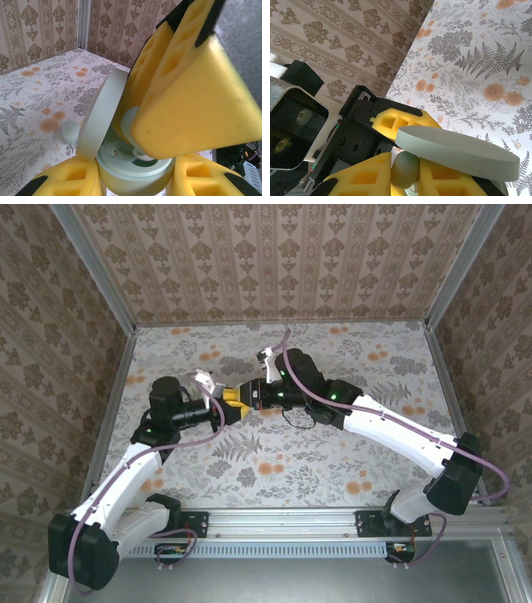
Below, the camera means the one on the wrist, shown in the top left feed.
Estimate the distance between the camera and the charging case at 135,169. Reply in plain English.

In this image, the depth of the charging case at 135,169 is roughly 6.4 cm.

Find the distance between the raised lid at 101,118 and the camera. Reply in plain English.

The camera's distance to the raised lid at 101,118 comes out to 5.7 cm.

For this image, determine the depth of the point at 185,171. Reply in plain English.

The point at 185,171 sits 6.4 cm from the camera.

